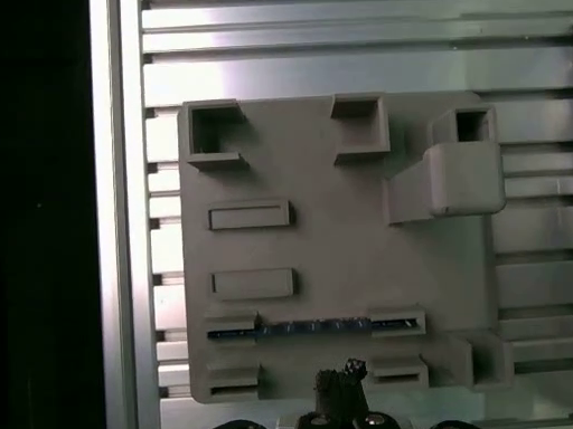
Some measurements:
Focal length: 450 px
1. Estimate the true distance between the surface at [350, 177] and the surface at [124, 308]. (Unit: centimeters)
18.5
2. Let me know the depth of the surface at [560, 313]. (Unit: centimeters)
31.0
3. Need the farther of the surface at [431, 192] and the surface at [124, 308] from the camera.
surface at [124, 308]
4. What's the distance between the surface at [560, 313] and the surface at [554, 68]? (Unit: centimeters)
18.0
5. Given 18 cm, is the surface at [350, 177] nearer the camera than that? (yes/no)
no
6. Guess how far the surface at [554, 68] is from the lens. (Unit: centimeters)
31.4
7. What's the 3D distance the surface at [162, 188] to the surface at [475, 278]? (Unit: centimeters)
23.0
8. Tell me how far into the scene the surface at [475, 278] sits, measured from the camera. (Unit: centimeters)
30.5
